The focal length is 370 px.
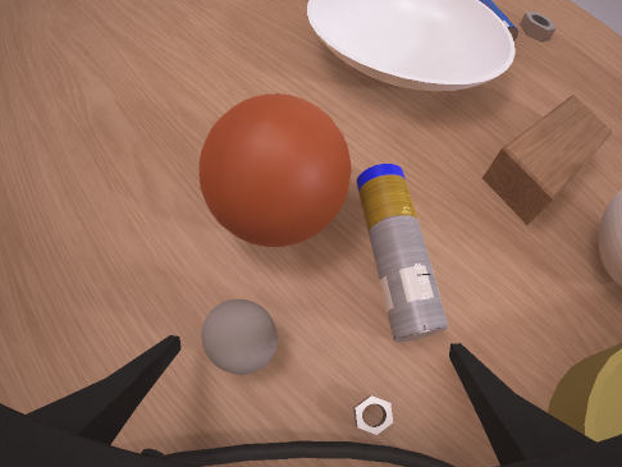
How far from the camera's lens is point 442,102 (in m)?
0.19

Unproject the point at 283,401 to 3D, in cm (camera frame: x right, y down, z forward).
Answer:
(-1.1, 6.2, 12.9)

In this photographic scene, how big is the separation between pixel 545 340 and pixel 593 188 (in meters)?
0.10

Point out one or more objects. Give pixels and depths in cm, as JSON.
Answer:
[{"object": "nut", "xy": [382, 422], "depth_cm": 12.1}, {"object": "bowl", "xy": [411, 31], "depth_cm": 21.9}, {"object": "block", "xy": [545, 158], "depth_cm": 14.4}, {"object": "battery", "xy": [401, 255], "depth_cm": 13.2}, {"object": "ball", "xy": [239, 337], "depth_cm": 11.4}]

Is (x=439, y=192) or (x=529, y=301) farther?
(x=439, y=192)

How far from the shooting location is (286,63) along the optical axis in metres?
0.21

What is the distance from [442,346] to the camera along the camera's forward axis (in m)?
0.14

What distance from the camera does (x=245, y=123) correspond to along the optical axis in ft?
0.37

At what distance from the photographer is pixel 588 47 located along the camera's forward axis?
23.7cm

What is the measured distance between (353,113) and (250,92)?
5.9cm

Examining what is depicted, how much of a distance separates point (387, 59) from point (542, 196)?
0.12m

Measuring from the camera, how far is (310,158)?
11.3 centimetres

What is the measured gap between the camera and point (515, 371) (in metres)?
0.13

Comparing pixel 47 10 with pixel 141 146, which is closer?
pixel 141 146

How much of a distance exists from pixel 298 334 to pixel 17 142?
0.21 metres

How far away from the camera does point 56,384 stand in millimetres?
127

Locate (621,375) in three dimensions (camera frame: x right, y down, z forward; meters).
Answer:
(0.142, 0.070, 0.122)
